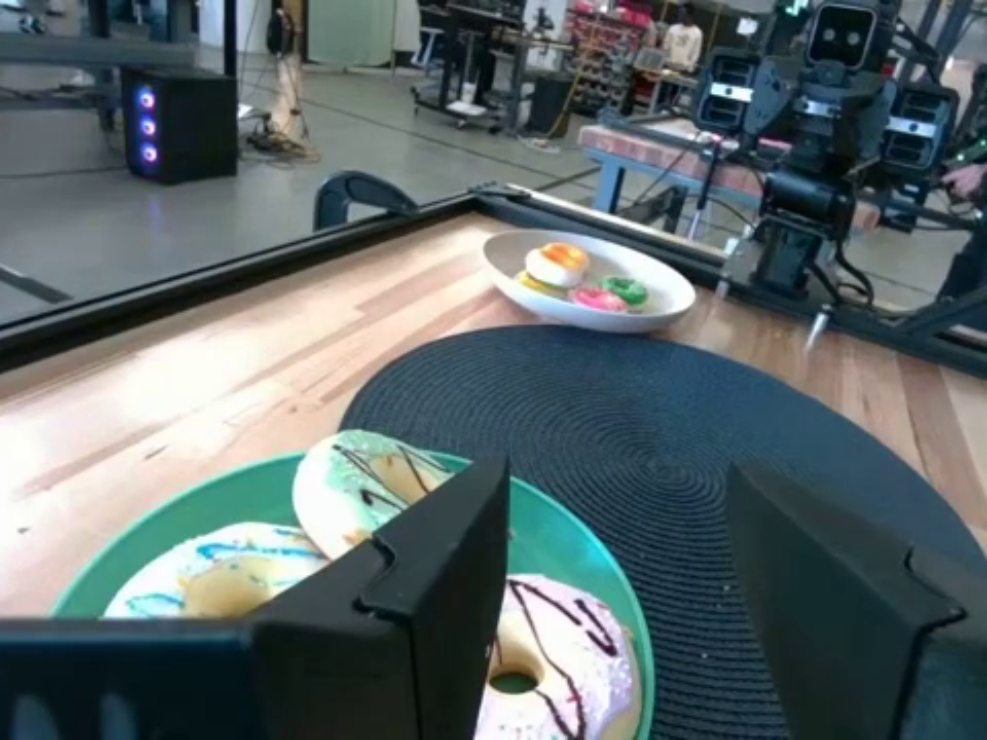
Laterally, the white donut at (223,572) lies away from the gripper tips by 13.0cm to the left.
The up/down offset of the white donut at (223,572) from the tool axis, in the gripper's frame, is 8.5cm down.
Aiming the tool tip at the mint-green plate at (556,547) without moving forward requires 1.8cm to the left and 11.1cm down.
The distance from the camera to the mint-green plate at (556,547) is 28.6cm.
